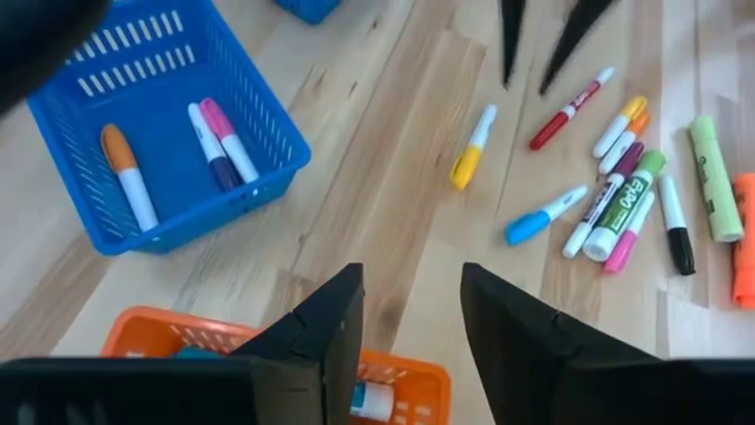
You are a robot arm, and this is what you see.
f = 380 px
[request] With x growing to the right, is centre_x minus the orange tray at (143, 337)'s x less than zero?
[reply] No.
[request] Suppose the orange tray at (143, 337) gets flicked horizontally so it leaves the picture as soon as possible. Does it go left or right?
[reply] Left.
